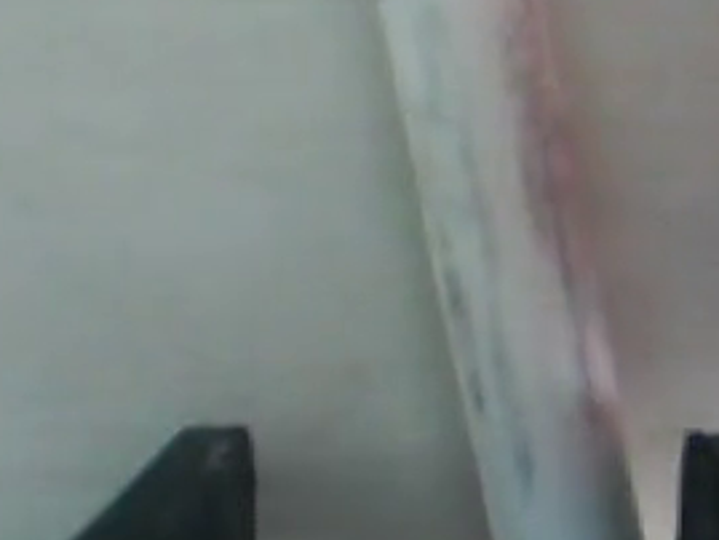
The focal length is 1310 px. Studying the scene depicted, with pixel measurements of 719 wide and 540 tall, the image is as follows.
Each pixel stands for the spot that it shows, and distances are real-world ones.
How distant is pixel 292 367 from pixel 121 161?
0.025 metres

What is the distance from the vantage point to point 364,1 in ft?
0.373

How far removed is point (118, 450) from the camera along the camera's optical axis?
12.6cm

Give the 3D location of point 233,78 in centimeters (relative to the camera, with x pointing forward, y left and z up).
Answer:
(11.6, 1.1, 1.7)

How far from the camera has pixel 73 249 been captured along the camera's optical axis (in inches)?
4.73

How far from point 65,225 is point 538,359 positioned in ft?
0.145

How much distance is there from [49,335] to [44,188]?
1.4cm

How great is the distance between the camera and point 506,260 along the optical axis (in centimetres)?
11.9

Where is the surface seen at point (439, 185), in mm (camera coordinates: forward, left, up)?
(119, -7, 8)

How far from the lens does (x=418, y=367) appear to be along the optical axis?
0.125 m

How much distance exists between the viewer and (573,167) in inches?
4.66

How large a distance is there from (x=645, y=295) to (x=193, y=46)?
0.048 meters

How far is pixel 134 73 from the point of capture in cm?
11.5

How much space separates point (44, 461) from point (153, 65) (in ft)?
0.127

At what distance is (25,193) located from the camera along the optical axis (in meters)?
0.118

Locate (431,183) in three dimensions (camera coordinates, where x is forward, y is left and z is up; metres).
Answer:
(0.119, -0.007, 0.008)

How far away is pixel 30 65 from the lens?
115mm
